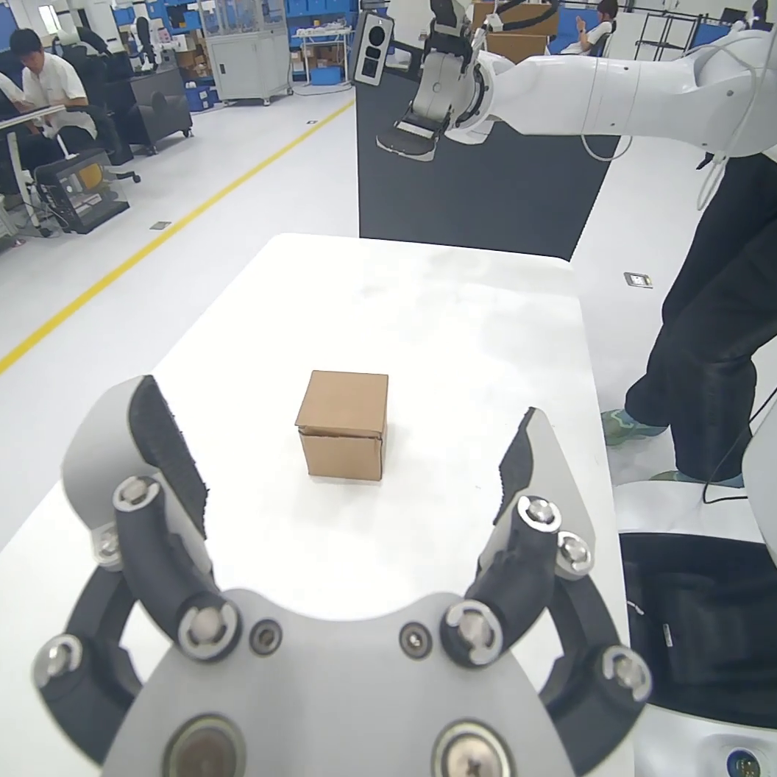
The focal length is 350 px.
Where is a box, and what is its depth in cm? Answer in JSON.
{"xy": [343, 411], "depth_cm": 33.3}
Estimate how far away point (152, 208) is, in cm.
269.6
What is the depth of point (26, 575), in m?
0.334
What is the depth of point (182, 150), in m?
3.776
